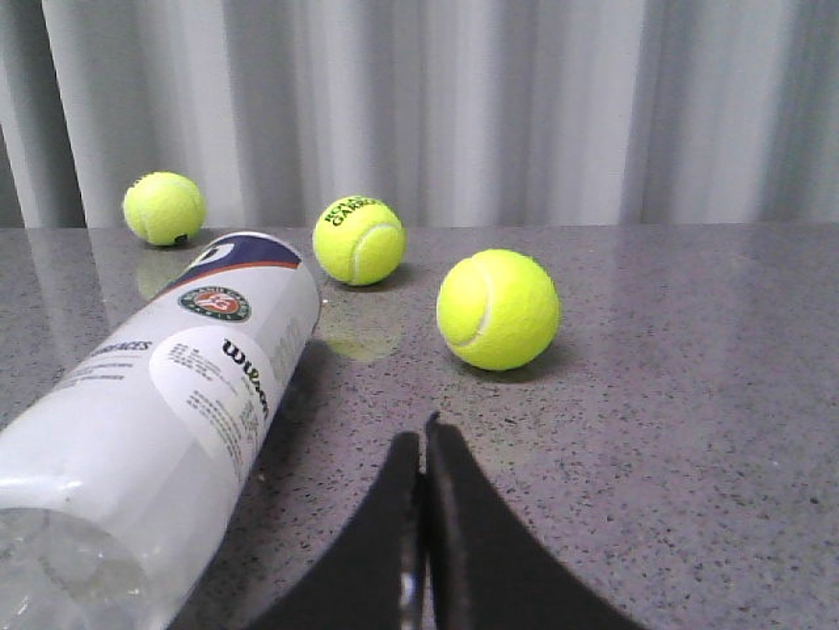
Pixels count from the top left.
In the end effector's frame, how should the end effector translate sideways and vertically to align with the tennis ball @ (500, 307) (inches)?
Go 1.5 inches right and 1.7 inches down.

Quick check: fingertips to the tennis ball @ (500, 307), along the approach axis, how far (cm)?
About 19.5 centimetres, forward only.

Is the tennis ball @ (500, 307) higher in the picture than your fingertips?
Yes.

